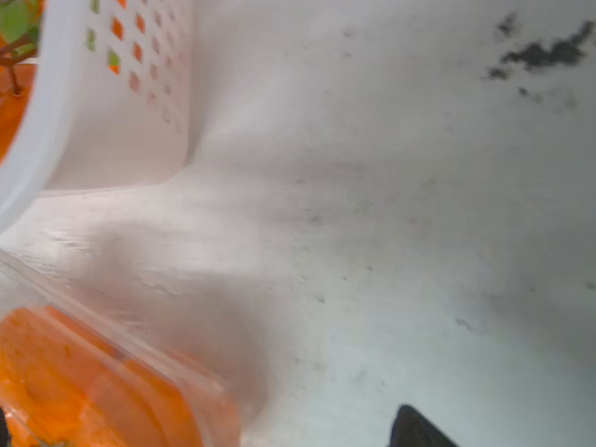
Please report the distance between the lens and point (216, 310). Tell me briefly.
Approximately 17.0 cm.
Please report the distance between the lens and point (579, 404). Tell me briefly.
Approximately 13.3 cm.
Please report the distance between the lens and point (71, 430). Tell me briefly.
Approximately 12.3 cm.
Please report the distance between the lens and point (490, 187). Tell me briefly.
Approximately 14.5 cm.
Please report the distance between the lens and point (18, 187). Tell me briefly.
Approximately 7.3 cm.
